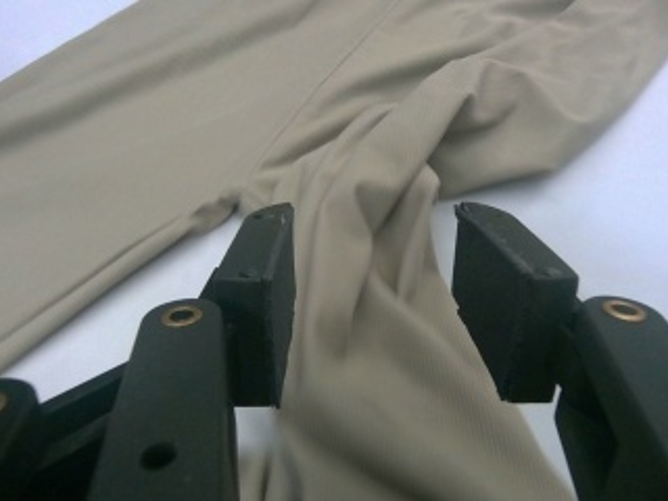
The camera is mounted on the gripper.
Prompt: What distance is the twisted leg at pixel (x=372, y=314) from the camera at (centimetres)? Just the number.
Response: 15.0

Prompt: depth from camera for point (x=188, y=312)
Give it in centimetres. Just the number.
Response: 7.4

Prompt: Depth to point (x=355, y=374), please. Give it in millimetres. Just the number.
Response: 136

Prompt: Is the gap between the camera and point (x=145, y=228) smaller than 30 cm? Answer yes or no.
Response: Yes

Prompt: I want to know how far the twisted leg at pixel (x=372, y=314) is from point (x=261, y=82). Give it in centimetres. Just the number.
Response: 14.9

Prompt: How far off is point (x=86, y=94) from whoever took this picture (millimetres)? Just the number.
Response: 247

